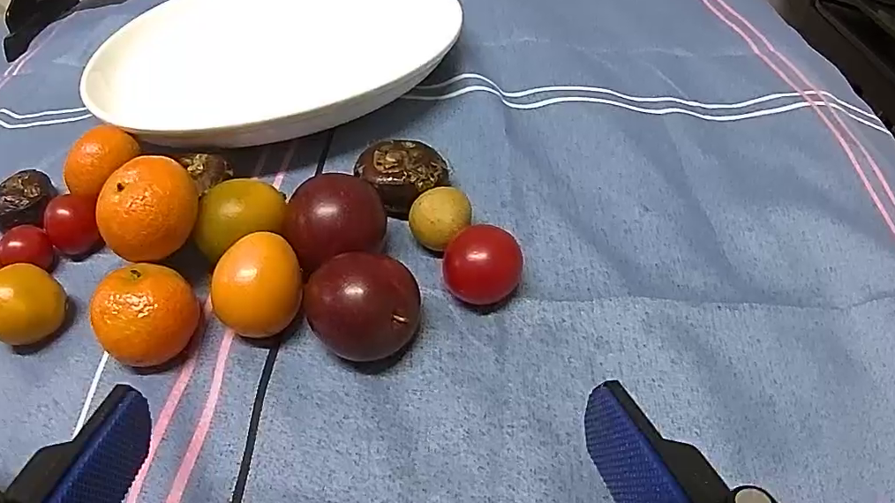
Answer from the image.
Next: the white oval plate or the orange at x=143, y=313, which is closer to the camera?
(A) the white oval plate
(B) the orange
B
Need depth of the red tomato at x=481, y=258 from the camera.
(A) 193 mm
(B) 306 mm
A
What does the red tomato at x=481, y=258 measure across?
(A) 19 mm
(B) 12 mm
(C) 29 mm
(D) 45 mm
C
